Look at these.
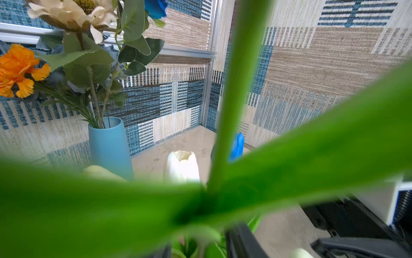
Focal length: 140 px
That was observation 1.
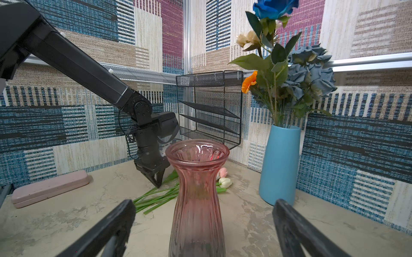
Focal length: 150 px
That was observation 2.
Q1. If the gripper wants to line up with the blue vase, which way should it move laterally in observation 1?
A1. left

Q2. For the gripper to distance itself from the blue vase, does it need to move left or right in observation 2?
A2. left

